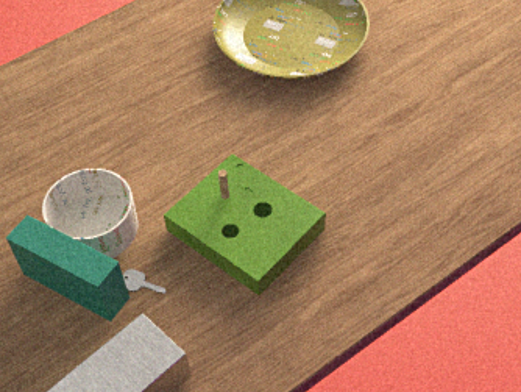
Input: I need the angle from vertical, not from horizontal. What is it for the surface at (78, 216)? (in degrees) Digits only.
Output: 90
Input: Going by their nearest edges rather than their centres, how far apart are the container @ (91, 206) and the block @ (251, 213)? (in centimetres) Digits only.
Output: 4
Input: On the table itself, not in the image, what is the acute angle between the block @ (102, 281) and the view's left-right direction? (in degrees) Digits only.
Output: 32
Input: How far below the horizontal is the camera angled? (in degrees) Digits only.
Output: 52
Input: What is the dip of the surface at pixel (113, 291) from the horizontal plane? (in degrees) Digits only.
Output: 90
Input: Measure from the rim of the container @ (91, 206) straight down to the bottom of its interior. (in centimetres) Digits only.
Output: 5
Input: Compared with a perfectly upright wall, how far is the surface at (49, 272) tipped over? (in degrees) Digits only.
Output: 1
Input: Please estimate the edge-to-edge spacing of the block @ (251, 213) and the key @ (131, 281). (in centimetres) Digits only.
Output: 6
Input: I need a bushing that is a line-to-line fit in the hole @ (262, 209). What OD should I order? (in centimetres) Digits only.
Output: 2
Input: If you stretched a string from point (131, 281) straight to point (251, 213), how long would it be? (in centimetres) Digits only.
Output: 16
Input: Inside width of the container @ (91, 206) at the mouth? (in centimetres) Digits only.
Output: 10
